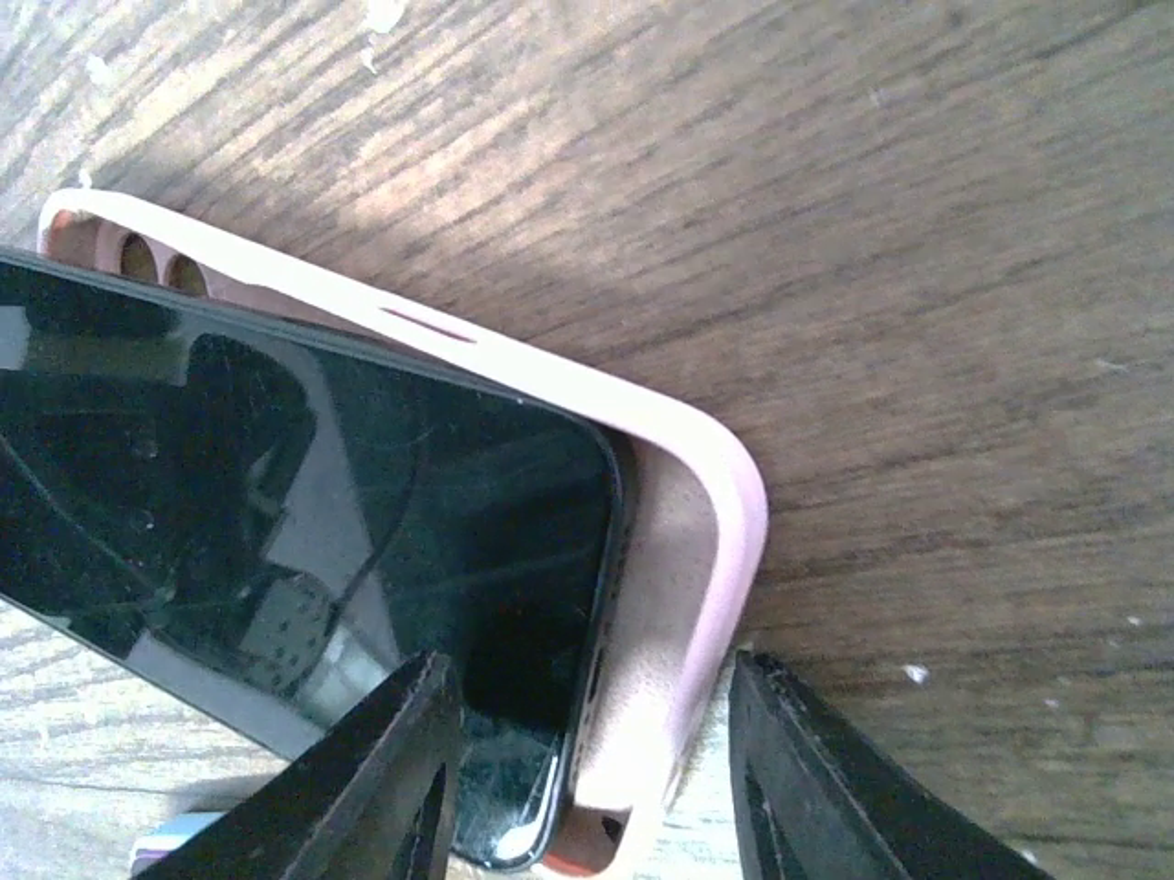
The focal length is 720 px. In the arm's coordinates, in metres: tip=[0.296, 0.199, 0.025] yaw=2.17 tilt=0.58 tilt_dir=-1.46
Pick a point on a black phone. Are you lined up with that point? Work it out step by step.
Black phone: at (263, 508)
Where the gripper would land: (595, 698)
Gap right in the image ≈ -0.052 m
Gap up in the image ≈ 0.021 m
Image right, in the arm's axes = (cos(yaw), sin(yaw)) = (cos(2.17), sin(2.17)) = (-0.564, 0.826)
Image up, in the arm's axes = (-sin(yaw), cos(yaw)) = (-0.826, -0.564)
Move = gap right × image right + gap up × image up = -0.052 × (-0.564, 0.826) + 0.021 × (-0.826, -0.564) = (0.012, -0.055) m
New position = tip + move = (0.296, 0.199) + (0.012, -0.055) = (0.308, 0.144) m
Distance to move = √(0.012² + (-0.055)²) = 0.056 m
Lined up (within 0.02 m)? 0.056 ≥ 0.02, so no
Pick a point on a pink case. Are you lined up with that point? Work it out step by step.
Pink case: at (699, 530)
Where the gripper would land: (595, 698)
Gap right in the image ≈ 0.012 m
Gap up in the image ≈ 0.022 m
Image right, in the arm's axes = (cos(yaw), sin(yaw)) = (cos(2.17), sin(2.17)) = (-0.564, 0.826)
Image up, in the arm's axes = (-sin(yaw), cos(yaw)) = (-0.826, -0.564)
Move = gap right × image right + gap up × image up = 0.012 × (-0.564, 0.826) + 0.022 × (-0.826, -0.564) = (-0.025, -0.002) m
New position = tip + move = (0.296, 0.199) + (-0.025, -0.002) = (0.271, 0.197) m
Distance to move = √((-0.025)² + (-0.002)²) = 0.025 m
Lined up (within 0.02 m)? 0.025 ≥ 0.02, so no
